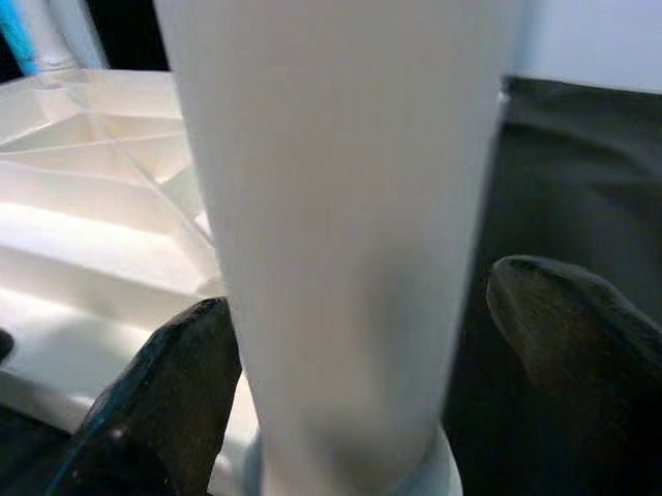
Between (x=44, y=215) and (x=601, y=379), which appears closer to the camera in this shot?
(x=601, y=379)

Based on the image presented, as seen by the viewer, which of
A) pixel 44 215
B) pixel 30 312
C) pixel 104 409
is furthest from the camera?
pixel 44 215

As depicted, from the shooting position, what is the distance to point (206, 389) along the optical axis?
0.08 metres

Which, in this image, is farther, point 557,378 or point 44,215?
point 44,215

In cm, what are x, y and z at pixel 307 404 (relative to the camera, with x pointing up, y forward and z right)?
(-2.9, 7.6, -0.4)

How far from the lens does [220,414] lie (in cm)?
8.0

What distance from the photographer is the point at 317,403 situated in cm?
7.4

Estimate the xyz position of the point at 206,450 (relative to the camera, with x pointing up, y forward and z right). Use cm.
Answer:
(-3.7, 7.6, -2.3)

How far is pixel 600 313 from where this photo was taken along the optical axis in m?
0.07

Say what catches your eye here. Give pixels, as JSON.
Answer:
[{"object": "white leg", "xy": [341, 226]}]

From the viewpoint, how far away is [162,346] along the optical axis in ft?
0.24

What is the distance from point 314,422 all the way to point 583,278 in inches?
2.19

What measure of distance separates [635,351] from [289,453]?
64 millimetres

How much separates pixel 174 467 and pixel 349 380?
3.2 centimetres

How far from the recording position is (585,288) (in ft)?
0.24

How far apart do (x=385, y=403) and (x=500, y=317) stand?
3.6 cm

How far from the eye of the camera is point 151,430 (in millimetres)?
60

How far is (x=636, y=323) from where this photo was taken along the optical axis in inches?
2.54
